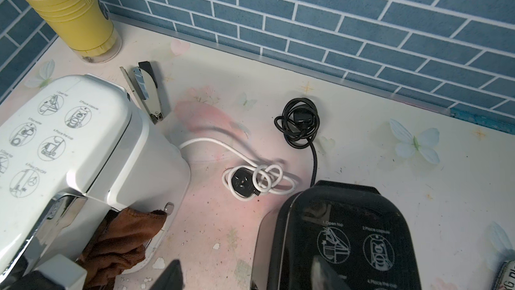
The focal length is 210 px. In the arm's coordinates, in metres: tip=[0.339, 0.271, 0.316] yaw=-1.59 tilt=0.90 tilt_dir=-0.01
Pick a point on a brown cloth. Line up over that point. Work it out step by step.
Brown cloth: at (114, 250)
Spot straight below the gripper: (244, 256)
Error right in the picture ≈ -0.153 m
Error up in the picture ≈ 0.006 m
Picture right, in the arm's axes = (cos(yaw), sin(yaw)) = (cos(-1.59), sin(-1.59)) = (-0.019, -1.000)
Picture up, in the arm's axes = (-sin(yaw), cos(yaw)) = (1.000, -0.019)
Move = error right × picture right + error up × picture up = -0.153 × (-0.019, -1.000) + 0.006 × (1.000, -0.019) = (0.009, 0.153) m
Goal = tip + move = (0.339, 0.271) + (0.009, 0.153) = (0.348, 0.424) m
Distance to move = √(0.009² + 0.153²) = 0.153 m
Already lined up (within 0.02 m)? 0.153 ≥ 0.02, so no
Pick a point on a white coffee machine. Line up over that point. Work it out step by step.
White coffee machine: at (79, 157)
Spot straight below the gripper: (244, 256)
Error right in the picture ≈ -0.146 m
Error up in the picture ≈ 0.076 m
Picture right, in the arm's axes = (cos(yaw), sin(yaw)) = (cos(-1.59), sin(-1.59)) = (-0.019, -1.000)
Picture up, in the arm's axes = (-sin(yaw), cos(yaw)) = (1.000, -0.019)
Move = error right × picture right + error up × picture up = -0.146 × (-0.019, -1.000) + 0.076 × (1.000, -0.019) = (0.079, 0.145) m
Goal = tip + move = (0.339, 0.271) + (0.079, 0.145) = (0.418, 0.416) m
Distance to move = √(0.079² + 0.145²) = 0.165 m
Already lined up (within 0.02 m)? 0.165 ≥ 0.02, so no
